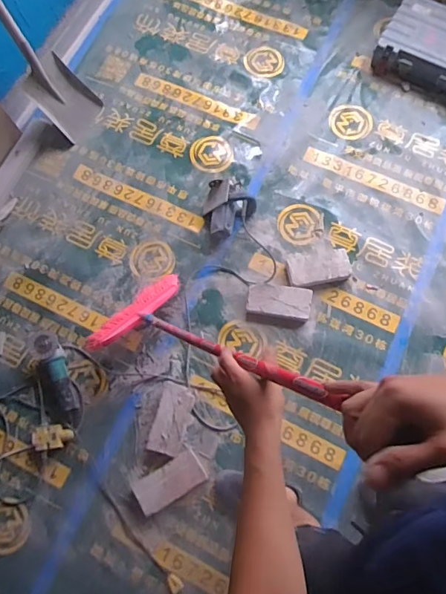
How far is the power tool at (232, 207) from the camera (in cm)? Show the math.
Edges: (222, 178), (222, 238)
True size across the view ~ 21.6 cm
Apparent size = 238 - 178 = 60 px
Focal length ~ 440 px
Distance = focal length * true size / apparent size = 440 * 21.6 / 60 = 158.4 cm
